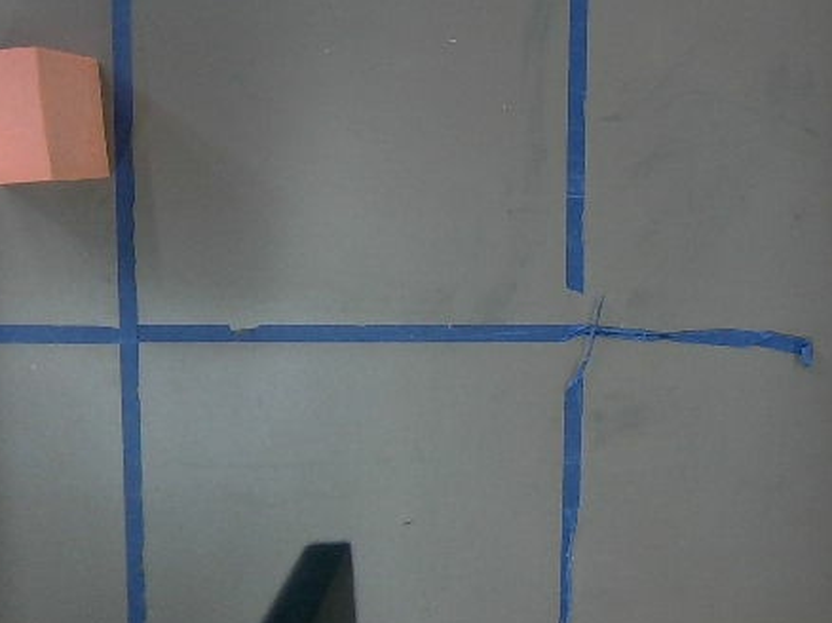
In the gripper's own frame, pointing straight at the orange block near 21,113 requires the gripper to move up.
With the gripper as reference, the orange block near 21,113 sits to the left.
